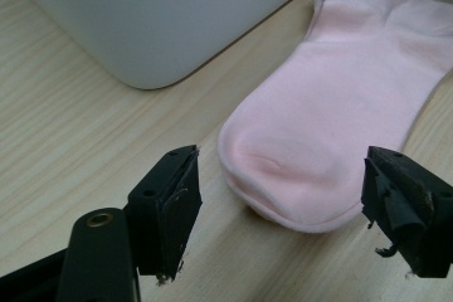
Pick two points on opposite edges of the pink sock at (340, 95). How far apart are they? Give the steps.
True size ≈ 7.8 cm
Opposite edges: (289, 59), (404, 140)
Size in the image = √((404 − 289)² + (140 − 59)²) = 141 px
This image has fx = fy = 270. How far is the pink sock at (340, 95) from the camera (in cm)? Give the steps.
Distance from the camera = focal length × true size ÷ size in the image = 270 × 7.8 ÷ 141 = 14.9 cm
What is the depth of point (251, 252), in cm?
12.0
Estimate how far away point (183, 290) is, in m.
0.114
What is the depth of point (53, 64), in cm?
17.5
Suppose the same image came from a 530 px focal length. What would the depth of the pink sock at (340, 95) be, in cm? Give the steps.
Distance from the camera = focal length × true size ÷ size in the image = 530 × 7.8 ÷ 141 = 29.3 cm
